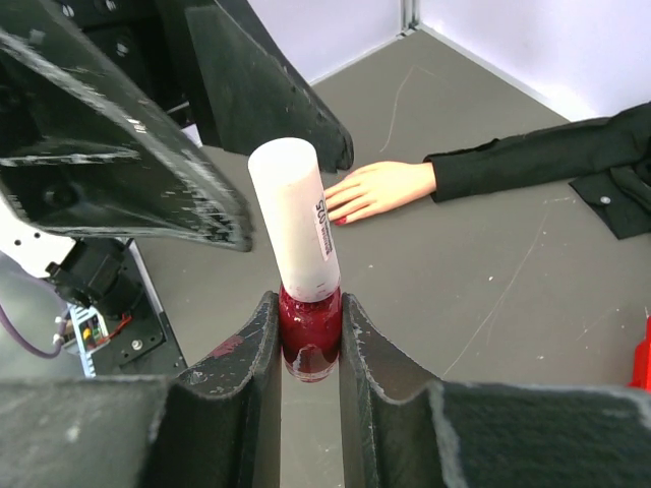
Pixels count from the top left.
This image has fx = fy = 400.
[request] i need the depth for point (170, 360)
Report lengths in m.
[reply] 0.542 m
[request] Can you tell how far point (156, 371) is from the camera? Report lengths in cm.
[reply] 53.8 cm
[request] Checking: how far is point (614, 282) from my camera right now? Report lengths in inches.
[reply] 19.7 in
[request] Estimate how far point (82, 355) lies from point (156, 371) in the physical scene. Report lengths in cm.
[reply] 12.3 cm
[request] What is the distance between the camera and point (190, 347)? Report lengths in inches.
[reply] 21.7 in
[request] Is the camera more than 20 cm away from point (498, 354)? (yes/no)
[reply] Yes
